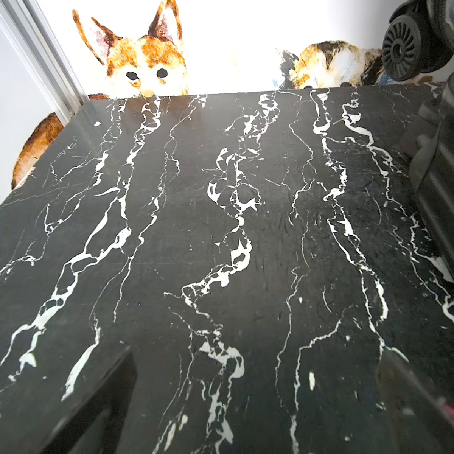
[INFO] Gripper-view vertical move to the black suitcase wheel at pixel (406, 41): Up
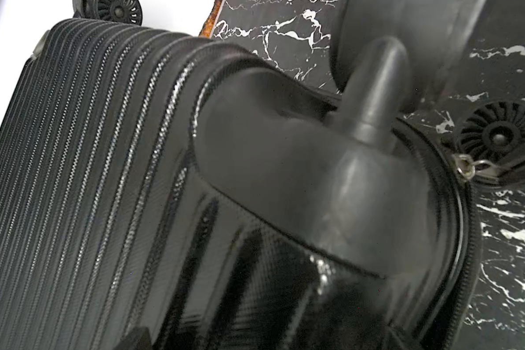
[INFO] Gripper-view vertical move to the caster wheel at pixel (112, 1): Up
